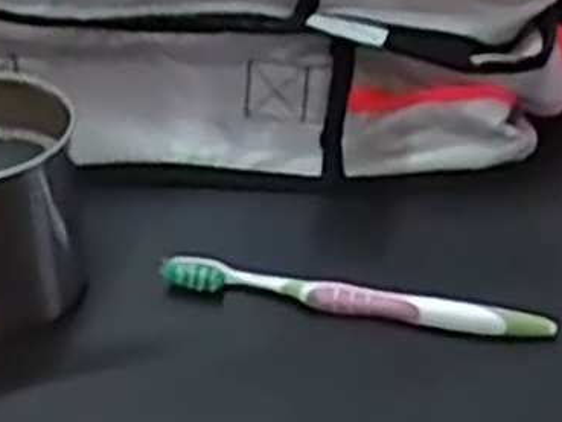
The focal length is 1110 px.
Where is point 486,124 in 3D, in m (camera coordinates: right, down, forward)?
(0.117, -0.049, 0.639)

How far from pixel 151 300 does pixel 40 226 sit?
6.8 cm

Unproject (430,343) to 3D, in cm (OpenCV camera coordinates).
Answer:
(7.0, 6.2, 52.3)

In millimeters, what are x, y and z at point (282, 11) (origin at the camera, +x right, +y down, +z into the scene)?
(1, -117, 652)

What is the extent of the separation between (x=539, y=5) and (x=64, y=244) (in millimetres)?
331

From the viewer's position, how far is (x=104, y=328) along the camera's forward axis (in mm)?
541

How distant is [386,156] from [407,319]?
14.1 centimetres

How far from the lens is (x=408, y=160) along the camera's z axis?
64.8 cm

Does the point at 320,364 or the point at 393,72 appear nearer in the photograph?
the point at 320,364

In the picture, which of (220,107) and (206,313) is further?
(220,107)

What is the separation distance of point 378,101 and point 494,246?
0.125 meters

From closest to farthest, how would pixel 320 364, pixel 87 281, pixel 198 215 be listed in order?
pixel 320 364, pixel 87 281, pixel 198 215

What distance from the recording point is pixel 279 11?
2.138 feet

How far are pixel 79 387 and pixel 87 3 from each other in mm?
264

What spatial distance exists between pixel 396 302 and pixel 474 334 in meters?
0.039

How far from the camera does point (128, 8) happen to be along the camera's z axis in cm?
66.0

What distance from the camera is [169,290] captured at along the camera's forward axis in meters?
0.550

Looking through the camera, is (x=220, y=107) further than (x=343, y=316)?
Yes

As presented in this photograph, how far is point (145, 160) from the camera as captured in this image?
0.651m

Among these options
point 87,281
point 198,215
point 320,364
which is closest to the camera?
point 320,364

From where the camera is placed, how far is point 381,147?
64.8 cm

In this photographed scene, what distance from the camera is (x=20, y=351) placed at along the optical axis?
0.529 metres

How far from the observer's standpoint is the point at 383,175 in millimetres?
648
